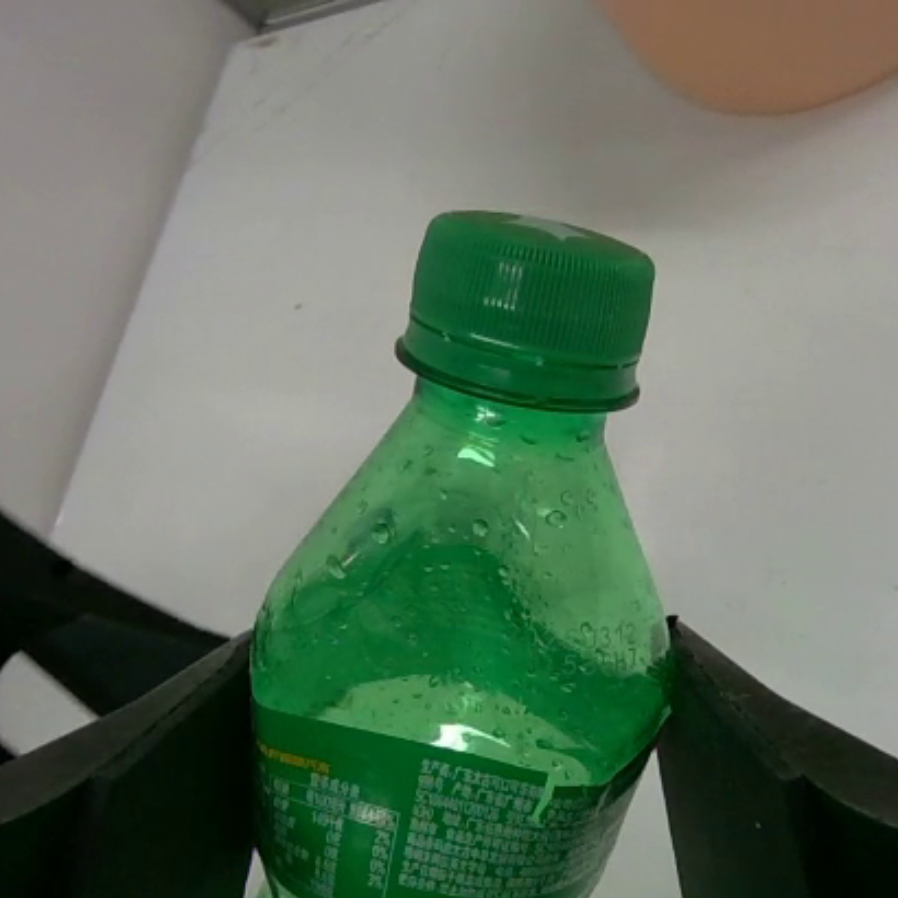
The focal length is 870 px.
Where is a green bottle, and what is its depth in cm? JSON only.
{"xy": [450, 723], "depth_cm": 10.7}
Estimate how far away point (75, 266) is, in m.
0.734
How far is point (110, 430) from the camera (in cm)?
72.8
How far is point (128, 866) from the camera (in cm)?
8.6
